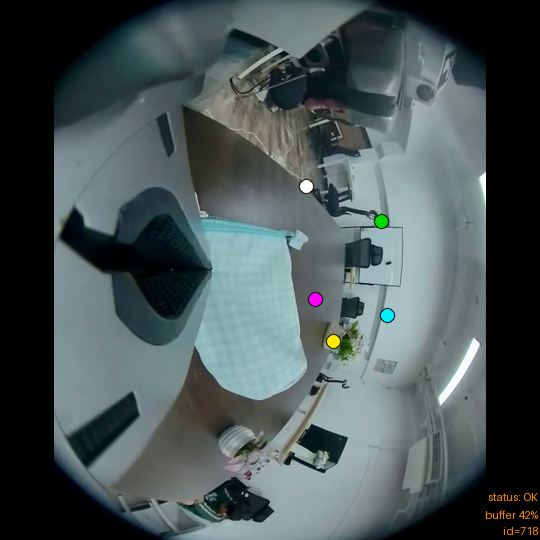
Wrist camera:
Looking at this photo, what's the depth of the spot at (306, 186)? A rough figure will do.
210 centimetres
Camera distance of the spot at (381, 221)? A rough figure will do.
228 centimetres
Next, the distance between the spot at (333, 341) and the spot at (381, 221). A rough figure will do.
322 centimetres
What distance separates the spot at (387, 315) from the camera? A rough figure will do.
225 centimetres
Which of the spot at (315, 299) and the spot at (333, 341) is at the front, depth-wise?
The spot at (315, 299)
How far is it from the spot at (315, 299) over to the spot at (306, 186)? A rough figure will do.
243 centimetres
